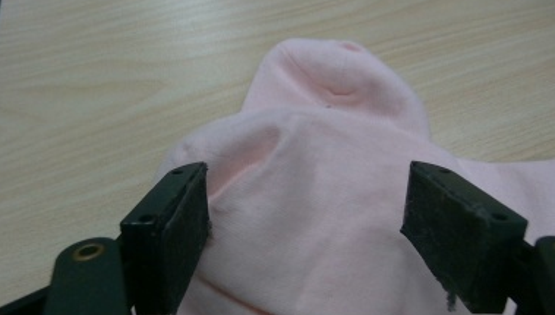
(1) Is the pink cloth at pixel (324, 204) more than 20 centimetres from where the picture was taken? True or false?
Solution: False.
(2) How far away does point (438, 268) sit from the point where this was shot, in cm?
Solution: About 7.5 centimetres.
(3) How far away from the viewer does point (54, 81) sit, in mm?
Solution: About 164 millimetres.
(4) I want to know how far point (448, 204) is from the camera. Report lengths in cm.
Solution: About 7.3 centimetres.
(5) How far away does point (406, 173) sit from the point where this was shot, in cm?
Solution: About 10.8 centimetres.
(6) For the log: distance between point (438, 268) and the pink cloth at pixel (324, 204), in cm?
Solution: About 4.9 centimetres.
